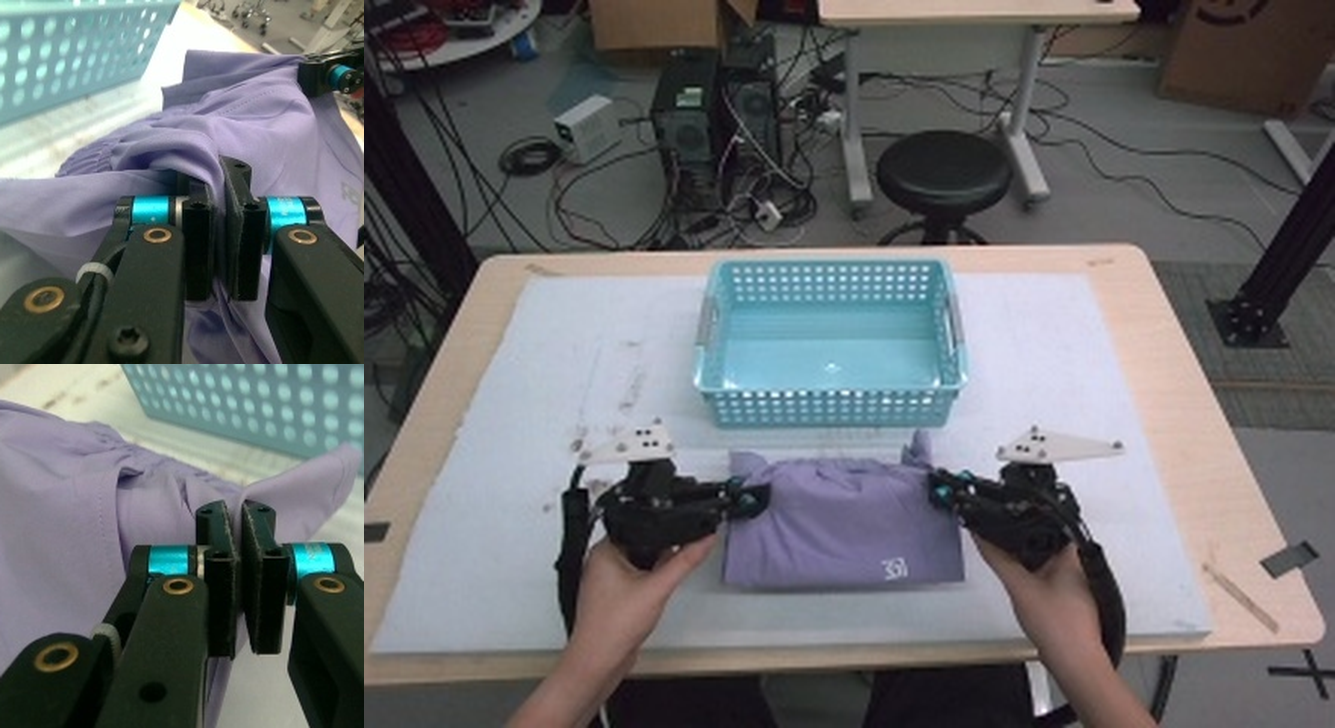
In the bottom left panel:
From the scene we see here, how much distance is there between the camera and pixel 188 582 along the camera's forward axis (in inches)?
3.00

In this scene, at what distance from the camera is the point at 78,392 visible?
42.9cm

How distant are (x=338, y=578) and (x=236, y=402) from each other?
7.84 inches

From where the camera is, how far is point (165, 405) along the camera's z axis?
0.991 feet

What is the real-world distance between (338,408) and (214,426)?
0.11m

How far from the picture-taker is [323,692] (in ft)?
0.22

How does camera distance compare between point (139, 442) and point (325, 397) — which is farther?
point (139, 442)

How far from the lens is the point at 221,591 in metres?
0.09

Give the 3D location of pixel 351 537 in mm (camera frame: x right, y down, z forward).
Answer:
(98, -5, 198)

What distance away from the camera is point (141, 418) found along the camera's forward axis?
1.143 ft

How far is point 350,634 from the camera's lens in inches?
2.35

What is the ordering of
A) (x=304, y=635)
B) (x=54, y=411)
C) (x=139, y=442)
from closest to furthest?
(x=304, y=635) < (x=139, y=442) < (x=54, y=411)

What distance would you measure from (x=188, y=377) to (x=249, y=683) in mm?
208

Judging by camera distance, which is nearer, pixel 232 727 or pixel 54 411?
pixel 232 727

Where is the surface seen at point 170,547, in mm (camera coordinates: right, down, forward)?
(-3, 0, 96)

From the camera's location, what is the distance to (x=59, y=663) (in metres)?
0.06

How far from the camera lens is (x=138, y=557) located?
94 millimetres

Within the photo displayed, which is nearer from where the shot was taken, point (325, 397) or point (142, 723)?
point (142, 723)

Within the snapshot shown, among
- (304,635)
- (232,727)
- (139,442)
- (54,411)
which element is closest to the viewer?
(304,635)

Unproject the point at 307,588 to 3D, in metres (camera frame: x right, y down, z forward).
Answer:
(0.027, 0.009, 0.073)

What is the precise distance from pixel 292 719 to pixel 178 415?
0.24 m

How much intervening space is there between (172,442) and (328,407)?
0.14 metres

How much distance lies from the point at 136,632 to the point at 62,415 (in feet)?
1.31
